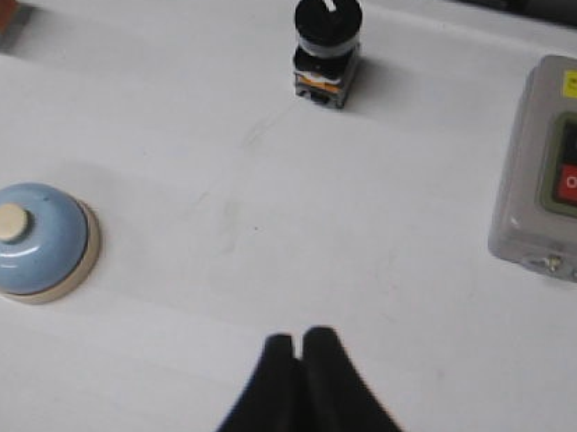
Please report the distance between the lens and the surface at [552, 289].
0.355 metres
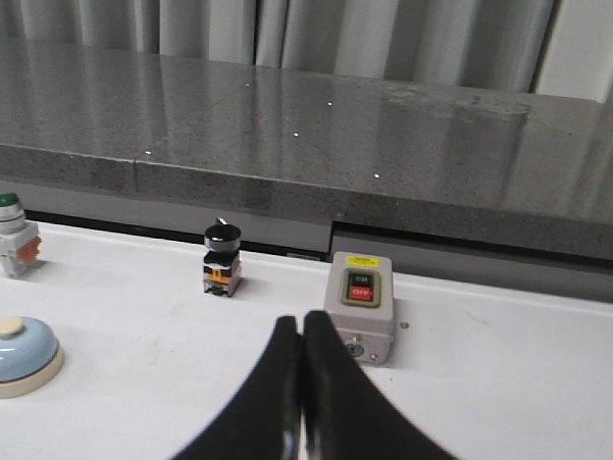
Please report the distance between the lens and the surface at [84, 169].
0.552 metres
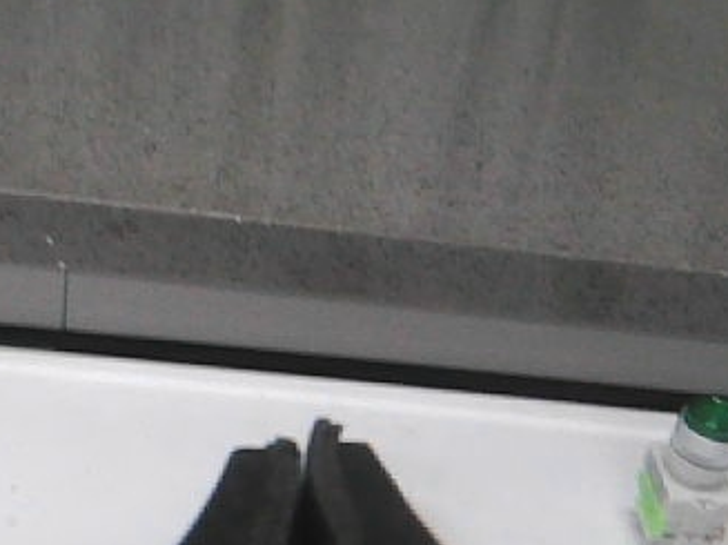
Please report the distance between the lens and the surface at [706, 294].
0.546 metres
